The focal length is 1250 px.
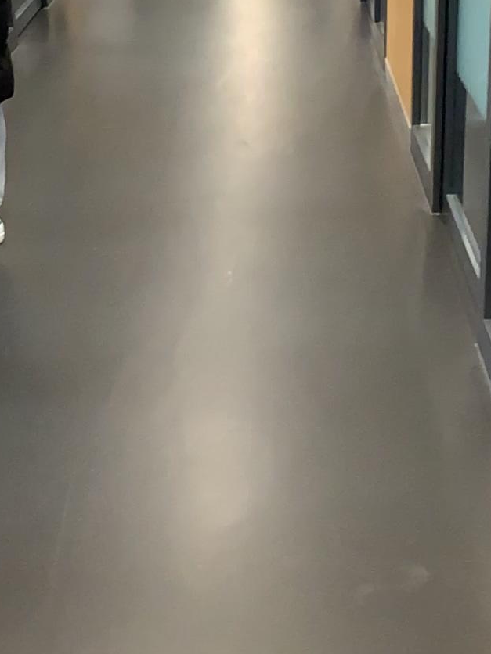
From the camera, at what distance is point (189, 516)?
2.62m

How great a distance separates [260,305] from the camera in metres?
3.46

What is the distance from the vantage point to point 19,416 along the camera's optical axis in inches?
117

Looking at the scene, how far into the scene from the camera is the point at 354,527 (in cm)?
257

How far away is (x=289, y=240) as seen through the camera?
12.7ft

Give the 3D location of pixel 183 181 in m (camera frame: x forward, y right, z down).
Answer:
(4.34, -0.22, -0.51)

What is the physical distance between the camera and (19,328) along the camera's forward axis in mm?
3388

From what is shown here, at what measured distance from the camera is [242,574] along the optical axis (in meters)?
2.45

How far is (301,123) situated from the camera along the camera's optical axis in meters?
4.88

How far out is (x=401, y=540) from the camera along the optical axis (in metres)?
2.53
